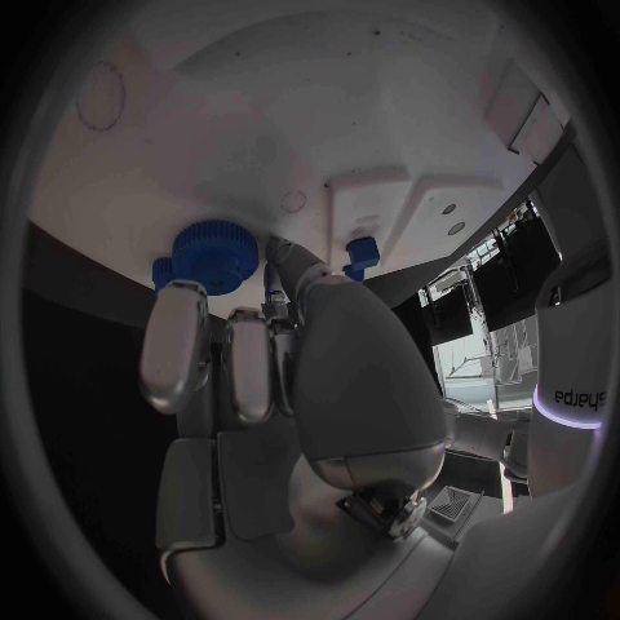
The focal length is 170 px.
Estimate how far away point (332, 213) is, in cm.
9.9
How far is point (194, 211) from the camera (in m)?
0.076
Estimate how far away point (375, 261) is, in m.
0.128
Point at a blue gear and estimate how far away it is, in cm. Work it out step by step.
Pixel: (215, 257)
Endpoints: (215, 220), (215, 295)
Size in the image = 295 - 220 = 75 px
Actual size ≈ 4.5 cm
Distance from the camera = focal length × actual size / size in the image = 170 × 4.5 / 75 = 10.2 cm
